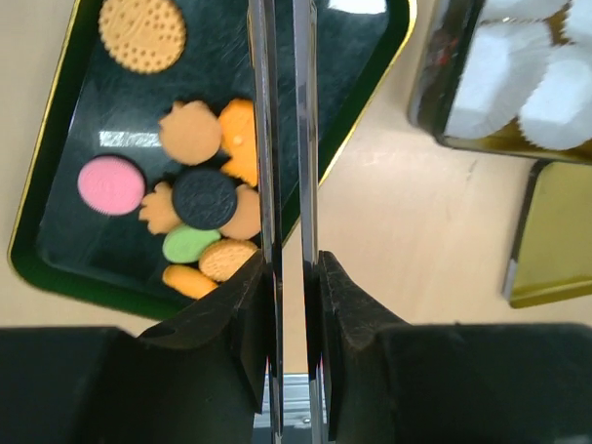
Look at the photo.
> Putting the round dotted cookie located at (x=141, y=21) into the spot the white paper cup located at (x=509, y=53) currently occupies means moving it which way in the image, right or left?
Right
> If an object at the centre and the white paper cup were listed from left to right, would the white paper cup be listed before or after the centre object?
After
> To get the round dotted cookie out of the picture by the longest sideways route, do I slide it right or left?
Right
